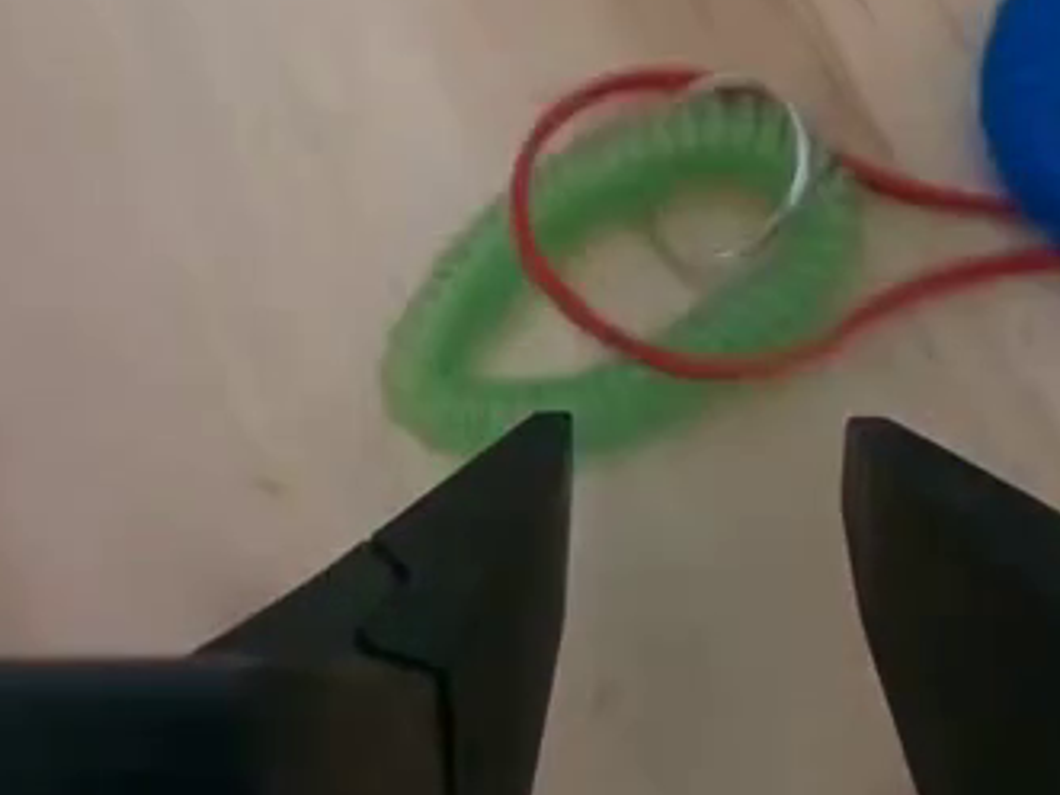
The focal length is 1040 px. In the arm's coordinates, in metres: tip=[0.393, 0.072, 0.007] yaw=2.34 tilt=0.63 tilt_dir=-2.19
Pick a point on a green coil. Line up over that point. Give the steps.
Green coil: at (712, 142)
Spot straight below the gripper: (735, 465)
Error right in the image ≈ -0.001 m
Error up in the image ≈ 0.040 m
Image right, in the arm's axes = (cos(yaw), sin(yaw)) = (cos(2.34), sin(2.34)) = (-0.696, 0.718)
Image up, in the arm's axes = (-sin(yaw), cos(yaw)) = (-0.718, -0.696)
Move = error right · image right + error up · image up = -0.001 · (-0.696, 0.718) + 0.040 · (-0.718, -0.696) = (-0.028, -0.029) m
Target = tip + move = (0.393, 0.072) + (-0.028, -0.029) = (0.365, 0.043) m
Length of the move = √((-0.028)² + (-0.029)²) = 0.040 m
Lined up before the move (within 0.02 m)? 0.040 ≥ 0.02, so no
